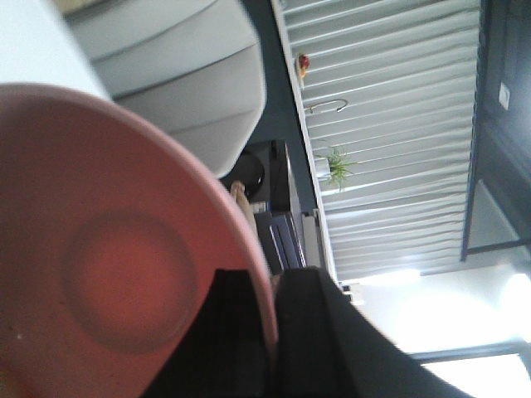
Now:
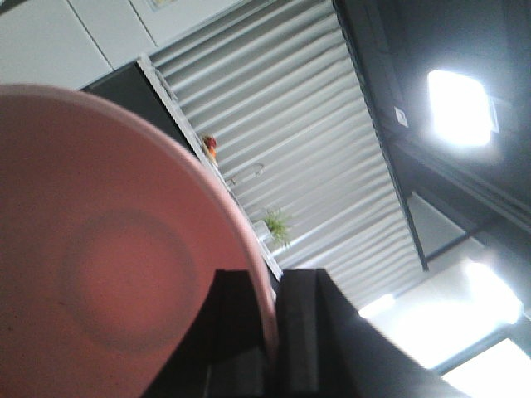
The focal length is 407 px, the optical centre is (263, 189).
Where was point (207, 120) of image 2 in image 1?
[308, 36]
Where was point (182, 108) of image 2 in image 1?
[286, 16]
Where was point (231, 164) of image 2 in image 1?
[316, 91]
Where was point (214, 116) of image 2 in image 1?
[316, 35]
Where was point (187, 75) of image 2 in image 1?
out of view
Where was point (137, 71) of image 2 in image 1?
out of view
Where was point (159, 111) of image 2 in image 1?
[268, 11]
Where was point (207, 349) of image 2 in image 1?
on the gripper
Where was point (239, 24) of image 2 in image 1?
out of view
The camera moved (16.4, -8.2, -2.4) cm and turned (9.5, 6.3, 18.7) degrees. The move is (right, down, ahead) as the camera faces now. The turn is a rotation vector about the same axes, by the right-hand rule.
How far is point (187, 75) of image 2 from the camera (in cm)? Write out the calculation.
Same point in image 1: out of view, so can't triangulate
Depth ≈ 358.5 cm
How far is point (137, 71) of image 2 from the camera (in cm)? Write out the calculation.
Same point in image 1: out of view, so can't triangulate
Depth ≈ 289.7 cm
